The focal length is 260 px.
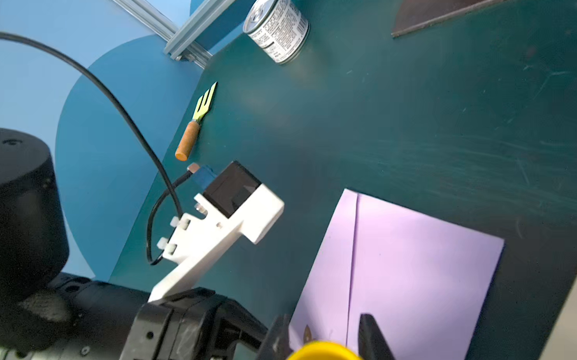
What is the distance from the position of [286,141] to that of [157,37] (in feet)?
1.780

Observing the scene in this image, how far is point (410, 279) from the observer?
0.152m

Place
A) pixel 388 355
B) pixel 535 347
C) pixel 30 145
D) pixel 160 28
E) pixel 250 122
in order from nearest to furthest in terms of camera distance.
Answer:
pixel 388 355 < pixel 535 347 < pixel 30 145 < pixel 250 122 < pixel 160 28

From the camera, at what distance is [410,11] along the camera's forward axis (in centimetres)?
24.3

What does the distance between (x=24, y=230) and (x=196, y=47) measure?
2.207 feet

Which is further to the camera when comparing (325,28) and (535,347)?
(325,28)

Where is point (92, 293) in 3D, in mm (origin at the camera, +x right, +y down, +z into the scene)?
(-102, 56, 149)

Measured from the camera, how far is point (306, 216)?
0.237 m

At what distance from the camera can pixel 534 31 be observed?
15.5cm

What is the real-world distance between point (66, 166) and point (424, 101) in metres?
0.650

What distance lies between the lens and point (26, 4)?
0.533m

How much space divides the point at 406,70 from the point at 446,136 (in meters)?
0.080

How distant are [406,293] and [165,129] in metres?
0.653

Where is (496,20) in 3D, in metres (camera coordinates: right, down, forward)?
(0.153, -0.109, 0.178)

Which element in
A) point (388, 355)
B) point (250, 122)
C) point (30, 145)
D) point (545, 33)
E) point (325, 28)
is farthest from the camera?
point (250, 122)

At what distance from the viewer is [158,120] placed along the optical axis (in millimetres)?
656

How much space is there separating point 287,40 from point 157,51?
43.6 cm

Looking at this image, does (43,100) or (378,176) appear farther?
(43,100)

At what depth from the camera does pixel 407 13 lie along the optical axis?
0.803ft

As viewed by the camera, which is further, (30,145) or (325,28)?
(325,28)

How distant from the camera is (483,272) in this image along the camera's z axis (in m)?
0.127

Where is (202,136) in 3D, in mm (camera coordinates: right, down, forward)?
(-163, -79, 529)

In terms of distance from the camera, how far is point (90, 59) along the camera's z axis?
58.7 centimetres
